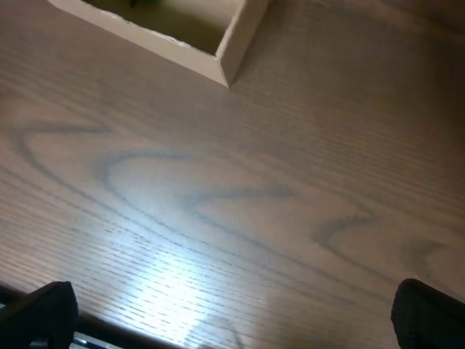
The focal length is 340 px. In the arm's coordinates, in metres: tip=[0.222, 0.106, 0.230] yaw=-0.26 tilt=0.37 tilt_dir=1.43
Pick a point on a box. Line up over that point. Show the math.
Box: pixel (198, 31)
Where the gripper would land: (244, 204)
Gap right in the picture ≈ -0.047 m
Gap up in the picture ≈ 0.170 m
Picture right, in the arm's axes = (cos(yaw), sin(yaw)) = (cos(-0.26), sin(-0.26)) = (0.966, -0.257)
Picture up, in the arm's axes = (-sin(yaw), cos(yaw)) = (0.257, 0.966)
Move = gap right × picture right + gap up × picture up = -0.047 × (0.966, -0.257) + 0.170 × (0.257, 0.966) = (-0.002, 0.176) m
New position = tip + move = (0.222, 0.106) + (-0.002, 0.176) = (0.220, 0.282) m
Length of the move = √((-0.002)² + 0.176²) = 0.176 m
Already lined up (within 0.02 m)? 0.176 ≥ 0.02, so no
